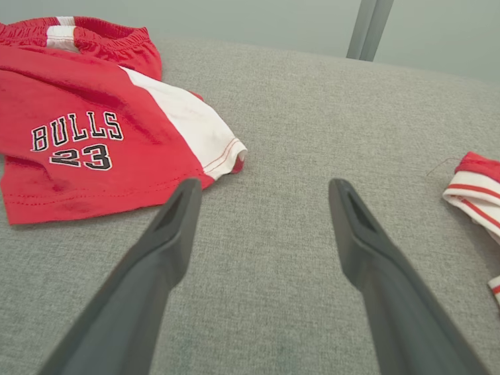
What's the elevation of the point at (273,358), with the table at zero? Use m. Measured up from the table, the point at (273,358) is at 0.000 meters.
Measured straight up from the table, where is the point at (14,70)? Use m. The point at (14,70) is 0.026 meters above the table.
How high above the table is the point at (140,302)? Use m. The point at (140,302) is 0.100 meters above the table.
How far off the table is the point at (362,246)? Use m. The point at (362,246) is 0.103 meters above the table.
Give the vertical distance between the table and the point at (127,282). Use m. Measured up from the table, the point at (127,282) is at 0.101 meters.
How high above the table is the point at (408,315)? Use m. Relative to the table, the height of the point at (408,315) is 0.107 meters.
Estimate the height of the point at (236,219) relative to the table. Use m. Measured up from the table, the point at (236,219) is at 0.000 meters.
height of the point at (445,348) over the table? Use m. Measured up from the table, the point at (445,348) is at 0.110 meters.
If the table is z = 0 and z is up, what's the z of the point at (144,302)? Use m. The point at (144,302) is 0.100 meters above the table.
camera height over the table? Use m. The camera is 0.169 meters above the table.
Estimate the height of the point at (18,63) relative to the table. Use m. Relative to the table, the height of the point at (18,63) is 0.029 meters.
